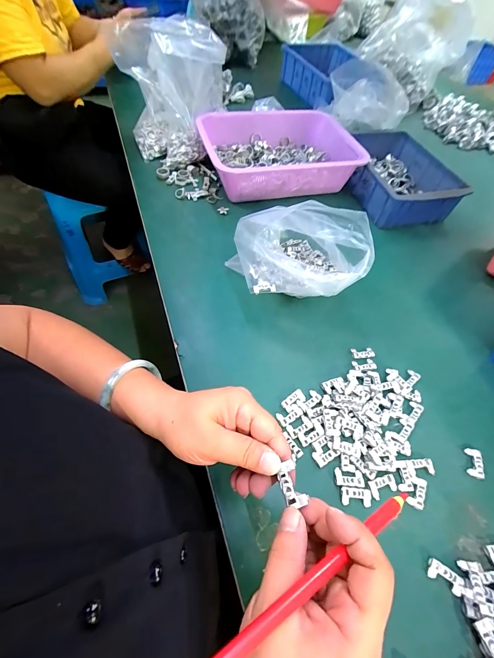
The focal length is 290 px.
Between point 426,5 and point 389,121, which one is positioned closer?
point 389,121

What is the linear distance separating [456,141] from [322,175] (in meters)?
0.53

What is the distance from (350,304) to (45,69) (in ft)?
2.69

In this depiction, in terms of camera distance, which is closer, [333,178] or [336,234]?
[336,234]

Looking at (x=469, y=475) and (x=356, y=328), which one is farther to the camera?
(x=356, y=328)

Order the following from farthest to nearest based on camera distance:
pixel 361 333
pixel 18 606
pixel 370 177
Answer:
1. pixel 370 177
2. pixel 361 333
3. pixel 18 606

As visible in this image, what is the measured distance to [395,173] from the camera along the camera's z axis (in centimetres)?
61.9

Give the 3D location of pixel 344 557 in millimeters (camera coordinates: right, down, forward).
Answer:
(59, 138, 173)

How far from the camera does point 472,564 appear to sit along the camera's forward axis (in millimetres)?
272

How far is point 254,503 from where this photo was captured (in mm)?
290

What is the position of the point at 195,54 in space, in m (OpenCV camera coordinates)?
(-0.086, -0.463, 0.482)

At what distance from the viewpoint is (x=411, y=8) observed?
0.88 m

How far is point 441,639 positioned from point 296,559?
20.4 cm

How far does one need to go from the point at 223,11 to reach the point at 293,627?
52.89 inches

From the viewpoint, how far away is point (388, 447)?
0.32m

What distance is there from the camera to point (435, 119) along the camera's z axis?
2.689ft

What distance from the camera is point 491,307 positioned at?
47.2cm

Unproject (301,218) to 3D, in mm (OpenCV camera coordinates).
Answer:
(79, -163, 421)

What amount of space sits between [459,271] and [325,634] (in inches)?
21.98

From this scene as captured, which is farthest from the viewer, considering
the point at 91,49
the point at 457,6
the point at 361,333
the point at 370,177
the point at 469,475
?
the point at 457,6

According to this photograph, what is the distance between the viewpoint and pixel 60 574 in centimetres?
13.7

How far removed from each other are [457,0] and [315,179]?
69.6 cm

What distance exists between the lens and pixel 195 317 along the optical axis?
0.41 meters
